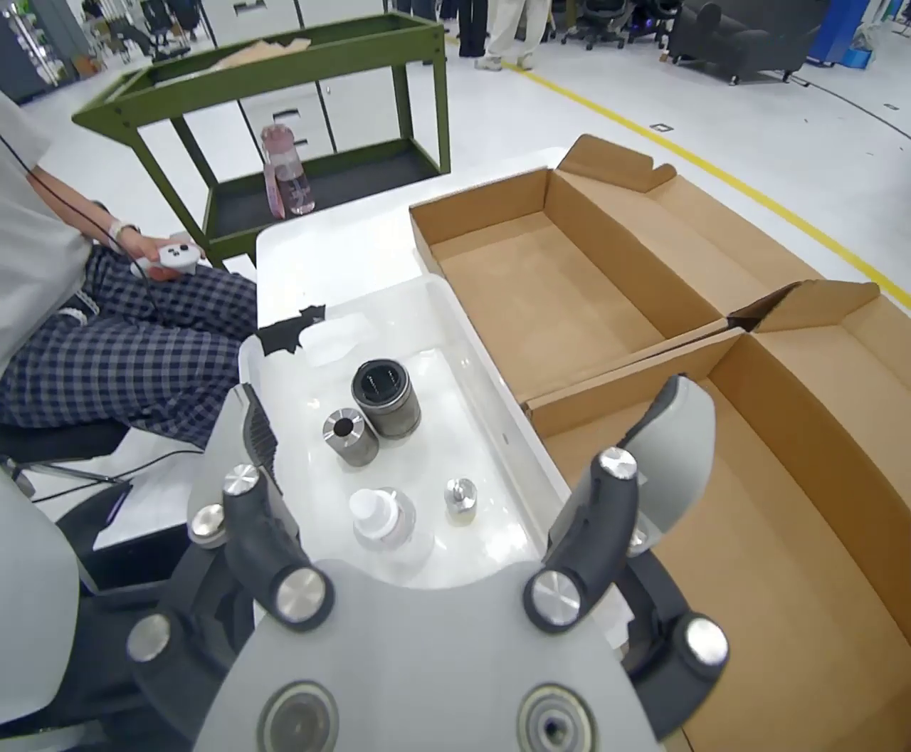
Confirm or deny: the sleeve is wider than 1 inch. Yes
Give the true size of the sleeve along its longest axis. At its longest, the sleeve measures roughly 3.2 inches.
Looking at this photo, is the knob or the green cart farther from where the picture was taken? When the knob and the green cart are compared by camera distance, the farther is the green cart.
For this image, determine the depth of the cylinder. The cylinder appears at a camera distance of 11.5 inches.
